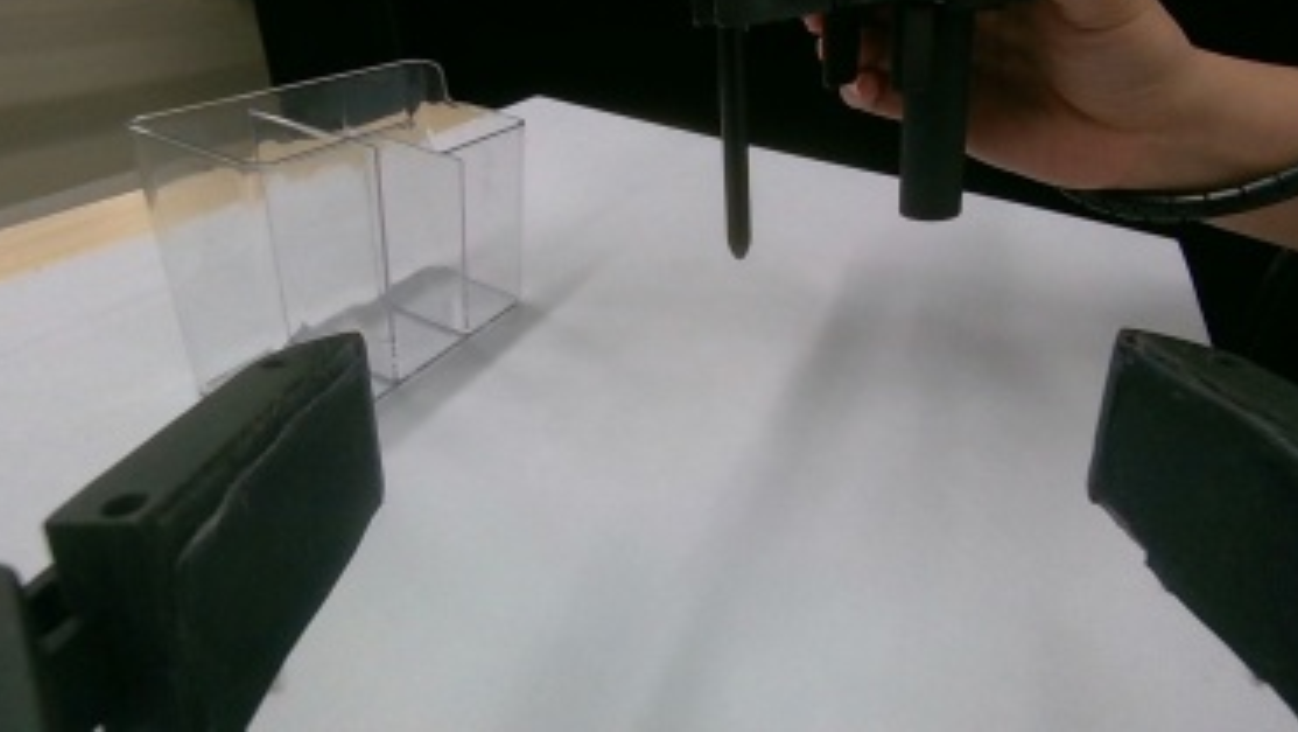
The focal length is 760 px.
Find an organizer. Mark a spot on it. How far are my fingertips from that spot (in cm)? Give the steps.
Where the fingertips would meet: pixel (723, 362), depth ≈ 11.4 cm
Organizer: pixel (334, 183), depth ≈ 23.0 cm
Forward = object depth − fingertip depth = 23.0 − 11.4 = 11.6 cm
Right of the fingertips ≈ -10.8 cm
Down from the fingertips ≈ -4.6 cm
Straight-line distance = √(forward² + right² + down²) = √(11.6² + (-10.8)² + (-4.6)²) = 16.5 cm
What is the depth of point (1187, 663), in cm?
21.5
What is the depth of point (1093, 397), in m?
0.330
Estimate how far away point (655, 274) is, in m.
0.390
